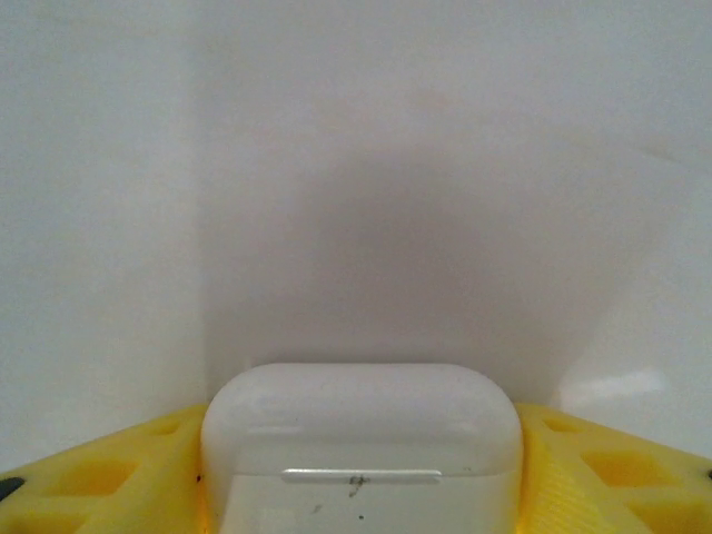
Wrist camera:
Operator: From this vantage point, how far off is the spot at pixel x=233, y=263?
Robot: 90 millimetres
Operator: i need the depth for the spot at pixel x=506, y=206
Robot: 87 millimetres
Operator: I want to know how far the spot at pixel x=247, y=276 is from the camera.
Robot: 90 millimetres
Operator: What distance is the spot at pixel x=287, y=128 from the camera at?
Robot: 86 millimetres
